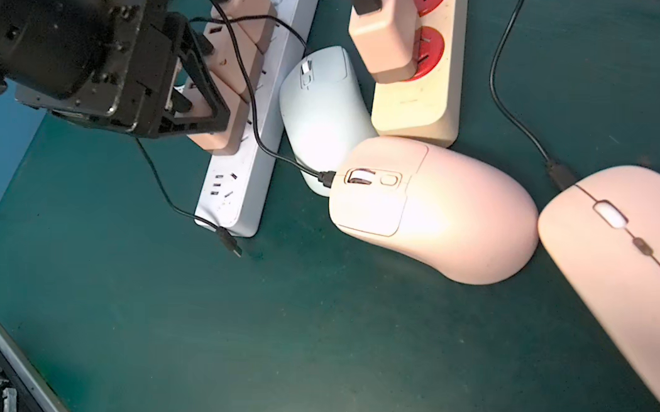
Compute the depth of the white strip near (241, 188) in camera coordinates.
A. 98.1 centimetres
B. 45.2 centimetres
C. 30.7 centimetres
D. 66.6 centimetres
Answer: C
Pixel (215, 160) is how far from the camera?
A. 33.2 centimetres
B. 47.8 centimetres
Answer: A
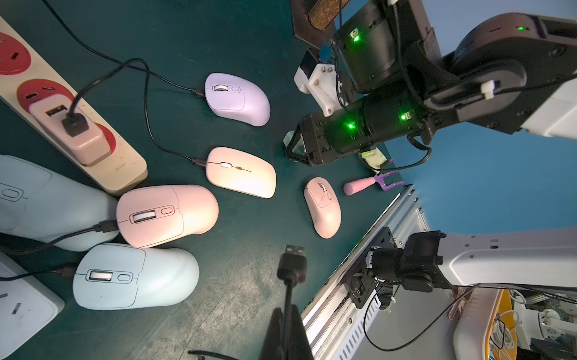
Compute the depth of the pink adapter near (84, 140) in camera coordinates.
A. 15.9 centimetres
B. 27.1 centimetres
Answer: A
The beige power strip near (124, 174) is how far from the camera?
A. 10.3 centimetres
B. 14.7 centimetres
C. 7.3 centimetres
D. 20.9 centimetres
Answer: D
